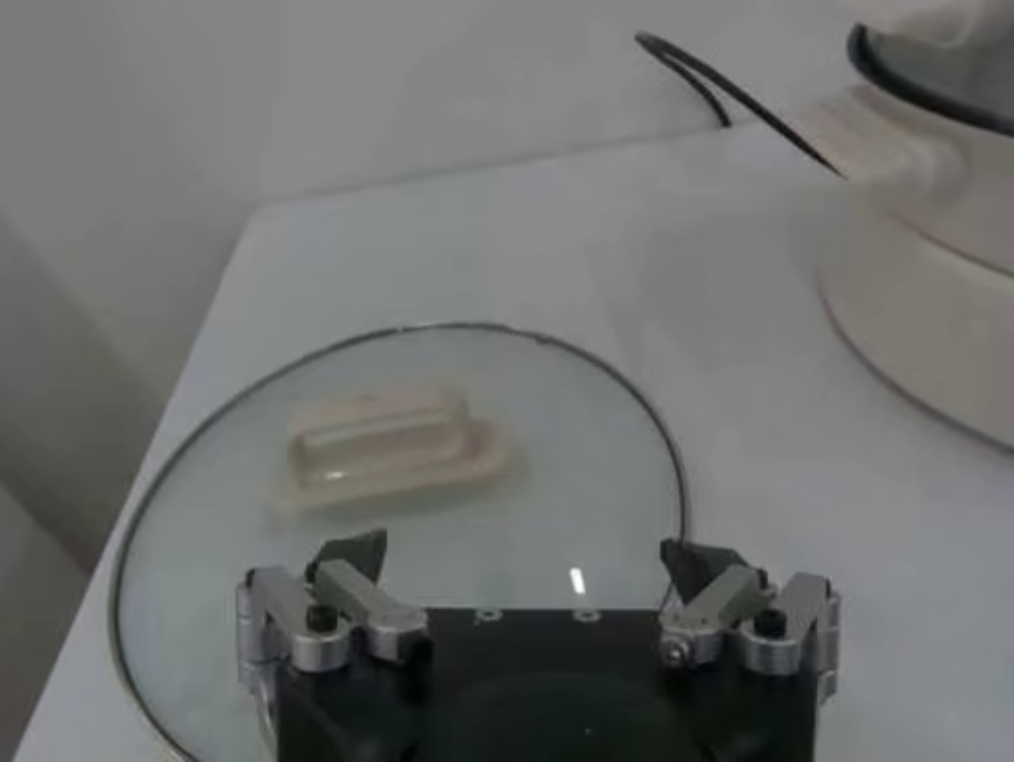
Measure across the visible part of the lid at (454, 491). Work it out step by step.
Actual size ≈ 26.8 cm
Edges: (112, 624), (654, 414)
Apparent size = √((654 − 112)² + (624 − 414)²) = 581 px
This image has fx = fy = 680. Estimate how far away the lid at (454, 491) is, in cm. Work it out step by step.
Depth = focal length × actual size ÷ apparent size = 680 × 26.8 ÷ 581 = 31.4 cm
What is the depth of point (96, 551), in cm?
85.8
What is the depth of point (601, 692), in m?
0.14
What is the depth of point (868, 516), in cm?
29.0
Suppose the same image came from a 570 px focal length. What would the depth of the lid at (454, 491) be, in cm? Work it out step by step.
Depth = focal length × actual size ÷ apparent size = 570 × 26.8 ÷ 581 = 26.3 cm
